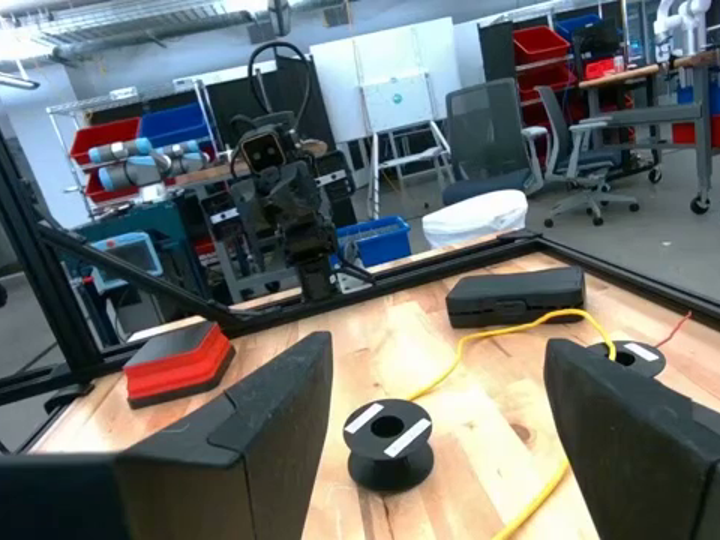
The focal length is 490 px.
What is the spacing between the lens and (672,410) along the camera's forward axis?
2.69 inches

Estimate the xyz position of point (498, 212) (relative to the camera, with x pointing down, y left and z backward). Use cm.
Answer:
(-22.1, -53.4, -182.9)

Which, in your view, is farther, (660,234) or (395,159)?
(395,159)

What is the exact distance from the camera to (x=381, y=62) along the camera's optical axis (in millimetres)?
4623

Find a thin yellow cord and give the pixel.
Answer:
[515,329]

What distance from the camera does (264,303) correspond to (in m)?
0.871

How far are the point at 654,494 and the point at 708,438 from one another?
12 mm

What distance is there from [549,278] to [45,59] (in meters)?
5.635

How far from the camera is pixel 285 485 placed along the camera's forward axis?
7.5cm

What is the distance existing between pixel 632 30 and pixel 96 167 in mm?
4372

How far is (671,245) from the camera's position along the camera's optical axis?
2.596 meters

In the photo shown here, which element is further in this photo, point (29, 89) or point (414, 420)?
point (29, 89)

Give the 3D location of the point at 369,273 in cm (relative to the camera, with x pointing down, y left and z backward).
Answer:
(0.6, -1.8, -79.4)

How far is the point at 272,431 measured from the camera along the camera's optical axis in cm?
6.8

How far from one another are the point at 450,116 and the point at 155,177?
176.5 centimetres

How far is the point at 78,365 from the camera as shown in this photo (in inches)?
29.21

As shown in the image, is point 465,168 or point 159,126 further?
point 159,126

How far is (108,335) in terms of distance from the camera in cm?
258.6

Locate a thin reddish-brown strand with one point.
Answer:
(678, 324)
